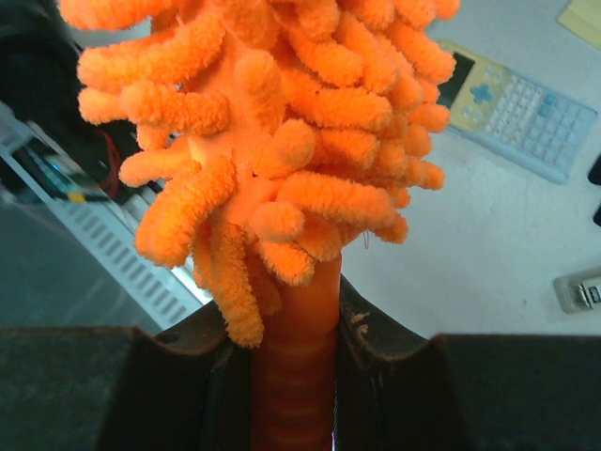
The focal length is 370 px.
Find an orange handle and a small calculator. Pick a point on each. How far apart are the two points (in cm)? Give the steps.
Orange handle: pixel (295, 357), depth: about 10.1 cm
Small calculator: pixel (505, 112), depth: about 34.2 cm
Gap across the image: about 24.0 cm
Depth gap = 34.2 - 10.1 = 24.1 cm
Total distance = sqrt(gap across the image^2 + depth gap^2) = sqrt(24.0^2 + 24.1^2) = 34.0 cm
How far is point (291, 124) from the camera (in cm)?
7.6
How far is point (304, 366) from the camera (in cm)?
10.2
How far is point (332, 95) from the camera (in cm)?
8.0
